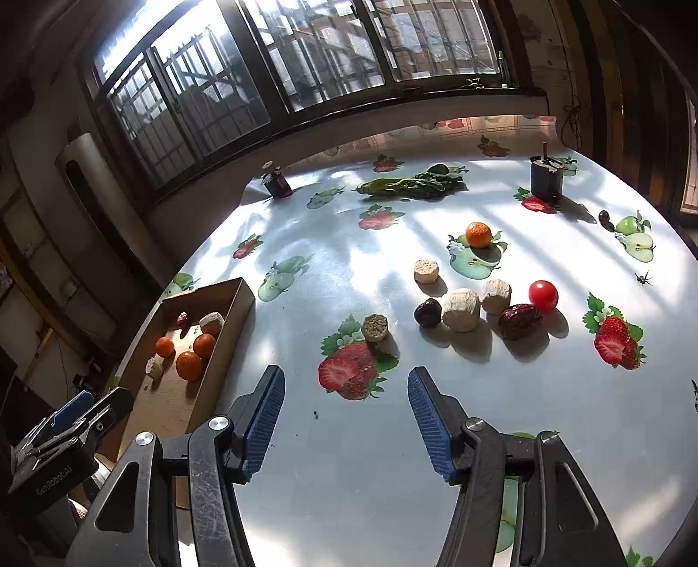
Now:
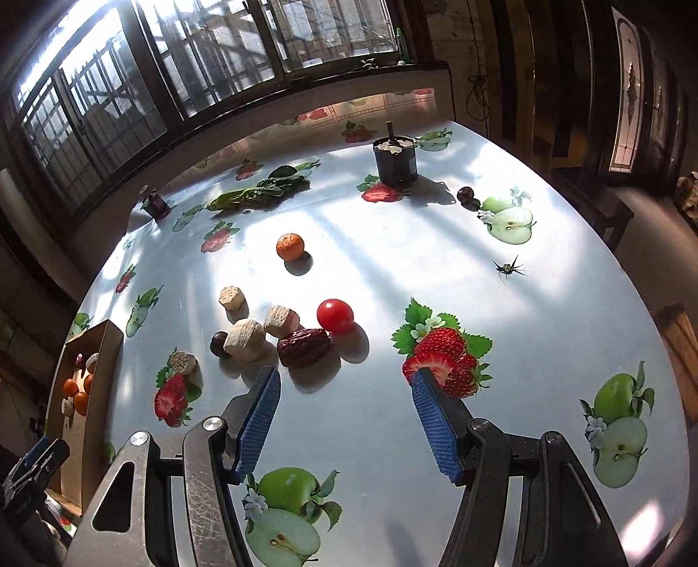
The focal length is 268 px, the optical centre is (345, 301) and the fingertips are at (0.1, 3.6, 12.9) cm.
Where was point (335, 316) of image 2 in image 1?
[547, 296]
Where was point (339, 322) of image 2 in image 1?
[550, 301]
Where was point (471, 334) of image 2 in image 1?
[630, 323]
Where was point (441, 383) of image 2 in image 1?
[619, 357]
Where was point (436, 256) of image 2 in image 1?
[596, 262]
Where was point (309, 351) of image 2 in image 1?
[530, 323]
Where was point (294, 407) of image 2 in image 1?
[517, 375]
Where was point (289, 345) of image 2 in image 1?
[519, 314]
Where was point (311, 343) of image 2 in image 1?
[534, 316]
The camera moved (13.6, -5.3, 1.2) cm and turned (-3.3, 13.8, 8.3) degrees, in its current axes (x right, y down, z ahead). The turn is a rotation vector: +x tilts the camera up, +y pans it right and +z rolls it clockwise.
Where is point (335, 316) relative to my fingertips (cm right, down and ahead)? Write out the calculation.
Match in image 1: (547, 296)
Lens distortion: too large to triangulate
Estimated depth ~ 21.1 cm
Right of the camera = (x - centre x) * depth / focal length = (335 - 345) * 21.1 / 268 = -0.8 cm
Down from the camera = (y - centre y) * depth / focal length = (316 - 301) * 21.1 / 268 = 1.2 cm
Offset = (right, down, depth) - fingertips = (-0.8, 1.2, 21.1) - (0.1, 3.6, 12.9) = (-0.9, -2.4, 8.2) cm
Is that point where the fingertips would close? no
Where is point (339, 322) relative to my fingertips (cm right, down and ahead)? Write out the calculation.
Match in image 1: (550, 301)
Lens distortion: too large to triangulate
Estimated depth ~ 21.1 cm
Right of the camera = (x - centre x) * depth / focal length = (339 - 345) * 21.1 / 268 = -0.5 cm
Down from the camera = (y - centre y) * depth / focal length = (322 - 301) * 21.1 / 268 = 1.7 cm
Offset = (right, down, depth) - fingertips = (-0.5, 1.7, 21.1) - (0.1, 3.6, 12.9) = (-0.6, -1.9, 8.2) cm
Is that point where the fingertips would close? no
